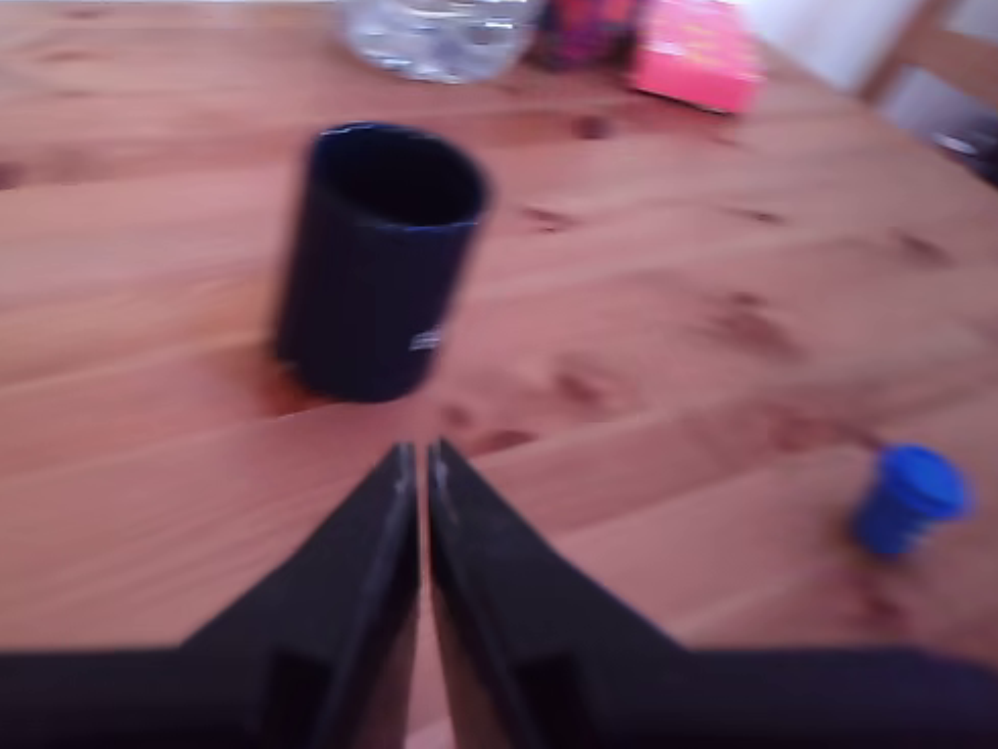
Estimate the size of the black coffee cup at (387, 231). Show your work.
Physical size ≈ 12.4 cm
Edges: (356, 400), (407, 127)
Apparent size = √((407 − 356)² + (400 − 127)²) = 278 px
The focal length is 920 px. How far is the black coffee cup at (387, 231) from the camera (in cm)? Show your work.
Depth = focal length × physical size ÷ apparent size = 920 × 12.4 ÷ 278 = 41.0 cm
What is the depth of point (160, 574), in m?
0.321
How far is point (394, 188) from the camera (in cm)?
42.7
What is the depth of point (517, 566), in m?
0.090
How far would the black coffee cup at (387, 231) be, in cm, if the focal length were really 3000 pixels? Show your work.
Depth = focal length × physical size ÷ apparent size = 3000 × 12.4 ÷ 278 = 133.8 cm
